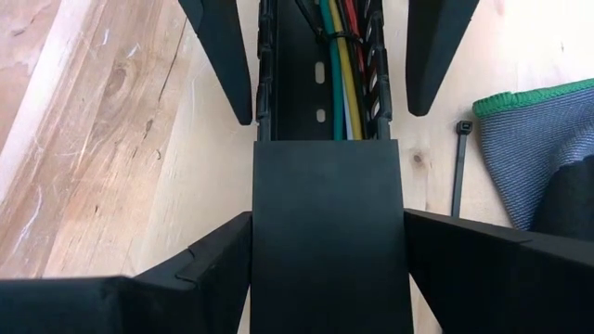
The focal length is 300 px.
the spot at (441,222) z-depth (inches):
3
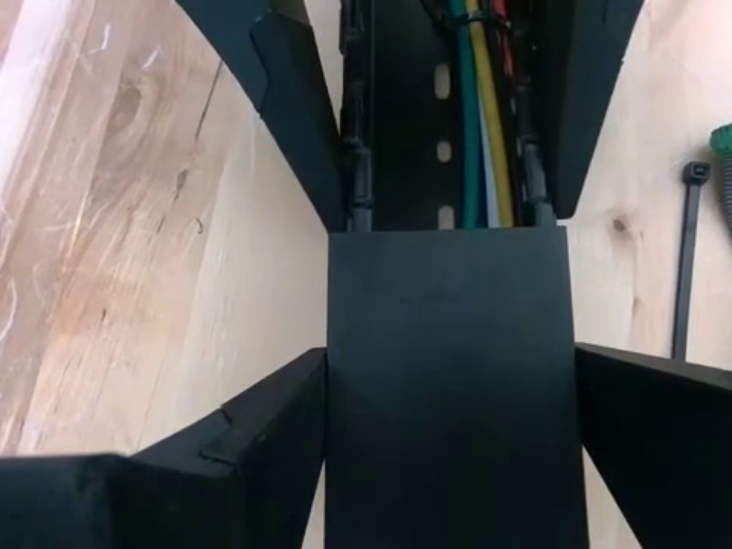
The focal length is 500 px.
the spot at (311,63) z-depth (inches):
4
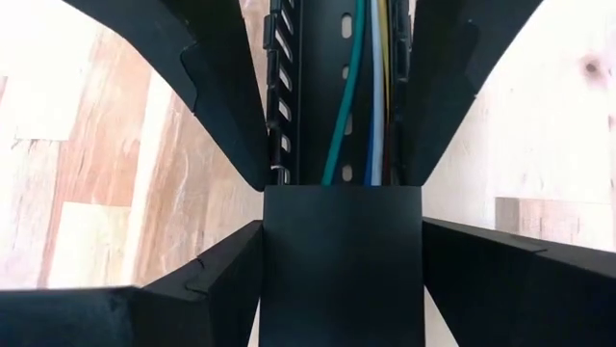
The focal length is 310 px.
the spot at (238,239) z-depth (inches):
3
